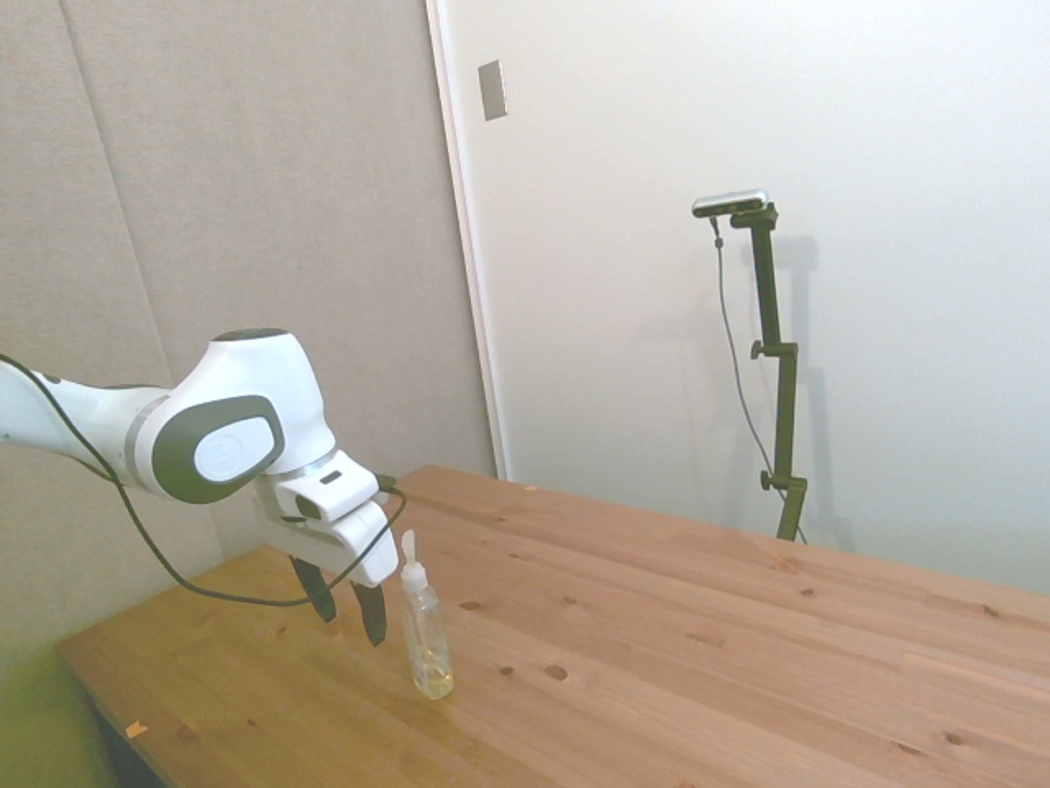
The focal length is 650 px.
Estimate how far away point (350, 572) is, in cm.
64.3
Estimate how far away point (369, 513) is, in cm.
62.5
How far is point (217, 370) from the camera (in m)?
0.569
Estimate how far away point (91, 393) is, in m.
0.579
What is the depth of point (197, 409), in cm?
53.5
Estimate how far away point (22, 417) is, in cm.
52.7
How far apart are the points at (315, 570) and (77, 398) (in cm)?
29.9
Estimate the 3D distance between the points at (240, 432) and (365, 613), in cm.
24.1
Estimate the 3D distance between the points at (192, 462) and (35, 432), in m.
0.138
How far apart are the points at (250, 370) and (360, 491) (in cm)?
14.9
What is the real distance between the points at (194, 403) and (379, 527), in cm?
20.1
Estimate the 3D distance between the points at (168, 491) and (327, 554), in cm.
17.4
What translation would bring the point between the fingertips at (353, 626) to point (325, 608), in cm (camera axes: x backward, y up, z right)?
-1.7, 1.5, -3.6
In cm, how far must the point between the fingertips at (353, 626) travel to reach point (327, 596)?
4.8
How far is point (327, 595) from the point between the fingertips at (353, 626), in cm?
4.9
